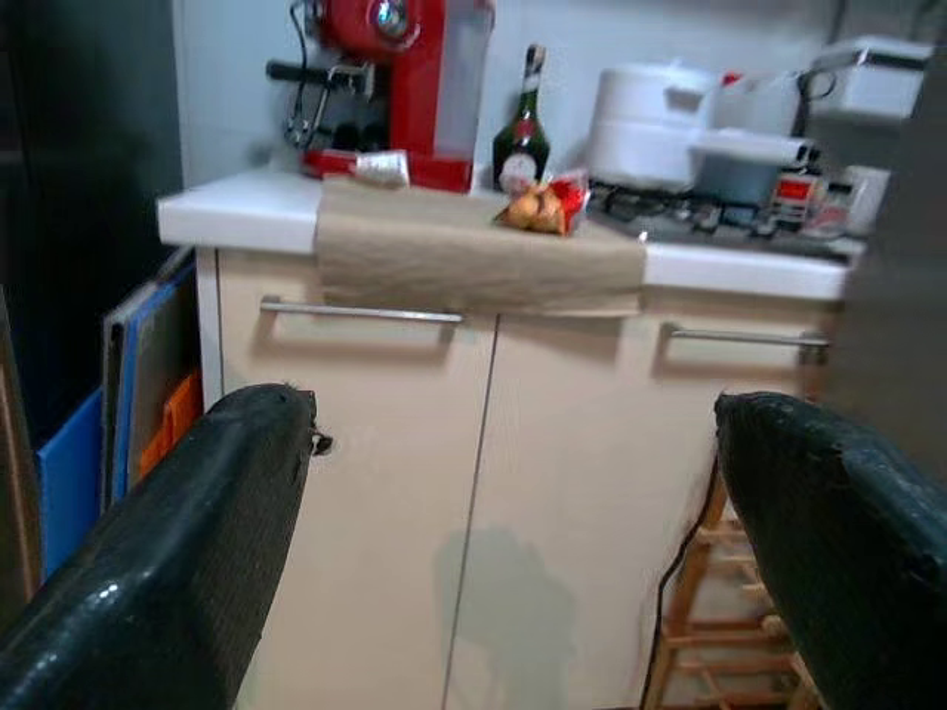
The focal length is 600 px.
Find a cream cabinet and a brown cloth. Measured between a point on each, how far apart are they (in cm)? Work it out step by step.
Cream cabinet: pixel (444, 488), depth: about 70.1 cm
Brown cloth: pixel (474, 252), depth: about 58.3 cm
Difference in the image plane: about 26.0 cm
Depth difference = 70.1 - 58.3 = 11.8 cm
Straight-line distance = sqrt(difference in the image plane^2 + depth difference^2) = sqrt(26.0^2 + 11.8^2) = 28.6 cm
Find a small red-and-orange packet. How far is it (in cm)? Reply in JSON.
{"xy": [539, 206], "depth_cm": 60.1}
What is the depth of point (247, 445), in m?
0.07
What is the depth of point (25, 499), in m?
0.44
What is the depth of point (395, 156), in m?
0.85
